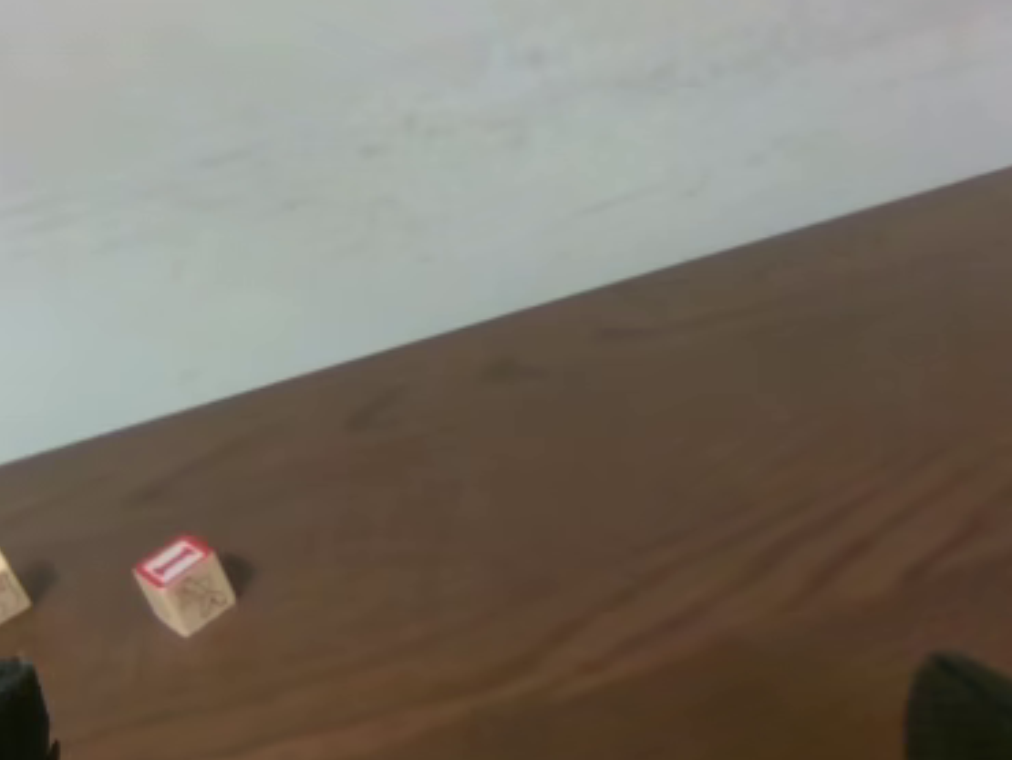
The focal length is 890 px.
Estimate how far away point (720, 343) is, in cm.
53.0
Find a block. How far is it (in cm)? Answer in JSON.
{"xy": [181, 578], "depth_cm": 39.8}
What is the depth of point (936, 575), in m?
0.33
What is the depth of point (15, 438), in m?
0.64
